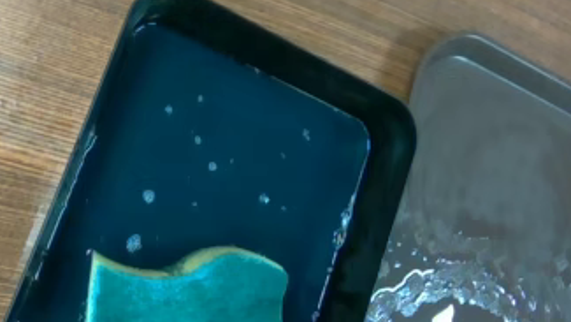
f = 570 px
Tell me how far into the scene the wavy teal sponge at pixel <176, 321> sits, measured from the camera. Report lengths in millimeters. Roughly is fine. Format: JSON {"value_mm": 287}
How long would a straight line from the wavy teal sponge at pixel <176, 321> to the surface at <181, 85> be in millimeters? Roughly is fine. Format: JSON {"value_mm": 134}
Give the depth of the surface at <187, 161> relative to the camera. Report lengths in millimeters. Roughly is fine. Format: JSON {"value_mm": 329}
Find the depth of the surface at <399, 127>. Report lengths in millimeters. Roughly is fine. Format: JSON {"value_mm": 358}
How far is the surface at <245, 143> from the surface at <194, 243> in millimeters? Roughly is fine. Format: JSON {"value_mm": 68}
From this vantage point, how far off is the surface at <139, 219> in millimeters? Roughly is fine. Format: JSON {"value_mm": 314}
